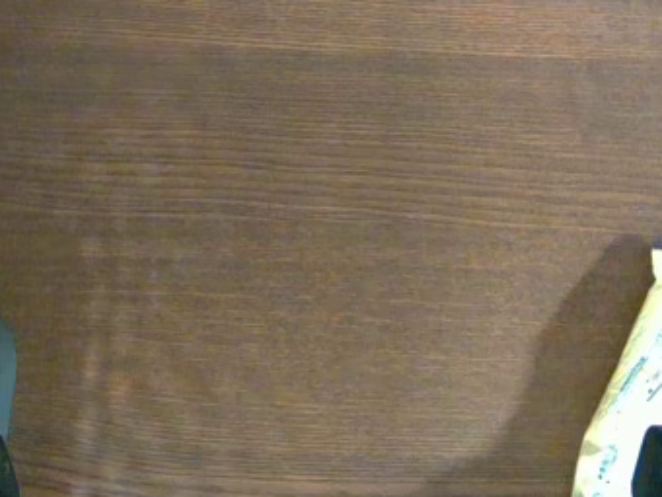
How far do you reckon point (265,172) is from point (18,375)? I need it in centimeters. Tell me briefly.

Best guess: 18.3 cm.

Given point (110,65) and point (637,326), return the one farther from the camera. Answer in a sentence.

Point (110,65) is more distant.

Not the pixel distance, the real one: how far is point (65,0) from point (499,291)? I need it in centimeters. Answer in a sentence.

I'd say 32.2 cm.

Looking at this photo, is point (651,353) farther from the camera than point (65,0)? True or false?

False.

